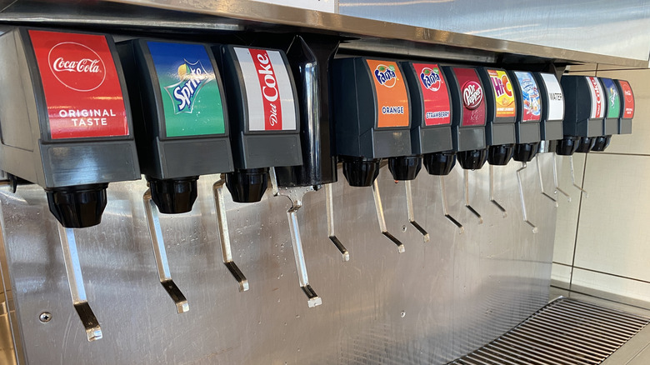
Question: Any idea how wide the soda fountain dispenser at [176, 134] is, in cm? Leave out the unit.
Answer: 8.1

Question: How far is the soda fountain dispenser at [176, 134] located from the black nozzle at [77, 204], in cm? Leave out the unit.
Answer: 10.2

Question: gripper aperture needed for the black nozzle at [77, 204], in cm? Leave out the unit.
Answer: 4.9

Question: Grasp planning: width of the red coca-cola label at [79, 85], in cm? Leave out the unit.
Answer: 6.3

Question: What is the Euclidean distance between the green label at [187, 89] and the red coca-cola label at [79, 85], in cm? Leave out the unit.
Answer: 9.5

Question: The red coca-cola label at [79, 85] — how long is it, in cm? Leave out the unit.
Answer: 9.4

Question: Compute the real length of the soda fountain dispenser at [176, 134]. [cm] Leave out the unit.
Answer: 24.0

